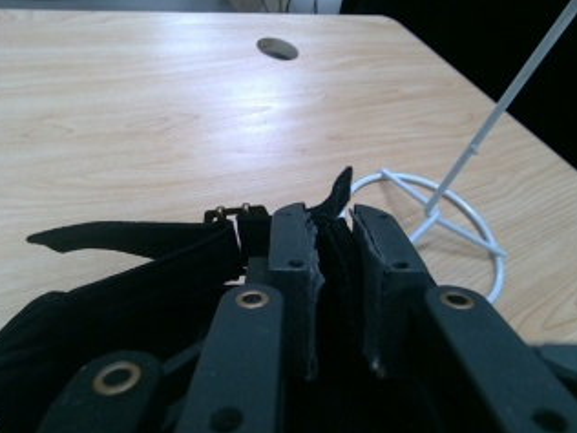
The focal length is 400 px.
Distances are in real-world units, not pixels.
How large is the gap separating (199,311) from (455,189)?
1.031 feet

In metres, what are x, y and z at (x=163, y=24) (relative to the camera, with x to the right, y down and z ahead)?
(-0.135, -0.207, 0.425)

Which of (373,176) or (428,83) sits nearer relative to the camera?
(373,176)

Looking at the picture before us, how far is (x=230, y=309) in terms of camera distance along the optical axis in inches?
2.70

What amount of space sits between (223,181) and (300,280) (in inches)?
8.95

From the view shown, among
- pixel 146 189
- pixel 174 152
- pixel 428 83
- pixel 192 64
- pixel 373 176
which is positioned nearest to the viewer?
pixel 146 189

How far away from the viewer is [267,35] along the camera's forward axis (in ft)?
1.534

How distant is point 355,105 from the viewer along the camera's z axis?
0.414 metres

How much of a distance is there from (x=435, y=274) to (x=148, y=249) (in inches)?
8.85

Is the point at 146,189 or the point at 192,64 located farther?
the point at 192,64

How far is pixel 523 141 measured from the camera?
1.490ft

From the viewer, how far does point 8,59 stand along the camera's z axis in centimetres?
32.7

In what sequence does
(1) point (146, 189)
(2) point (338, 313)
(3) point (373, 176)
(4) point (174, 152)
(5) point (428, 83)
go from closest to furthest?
(2) point (338, 313)
(1) point (146, 189)
(4) point (174, 152)
(3) point (373, 176)
(5) point (428, 83)

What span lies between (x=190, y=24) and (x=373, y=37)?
0.247m

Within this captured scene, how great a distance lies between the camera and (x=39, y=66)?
1.087ft

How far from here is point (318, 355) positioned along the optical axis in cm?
9.1

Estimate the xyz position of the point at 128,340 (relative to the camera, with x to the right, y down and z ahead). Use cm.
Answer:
(-4.0, 3.1, 10.0)

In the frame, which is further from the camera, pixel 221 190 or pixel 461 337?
pixel 221 190

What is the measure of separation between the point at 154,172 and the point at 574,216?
1.276ft

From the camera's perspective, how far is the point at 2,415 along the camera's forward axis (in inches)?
3.57

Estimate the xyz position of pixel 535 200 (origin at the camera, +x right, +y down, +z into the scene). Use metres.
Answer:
(0.242, -0.016, 0.385)

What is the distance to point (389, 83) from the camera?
1.524 ft

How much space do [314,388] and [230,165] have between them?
0.242 m
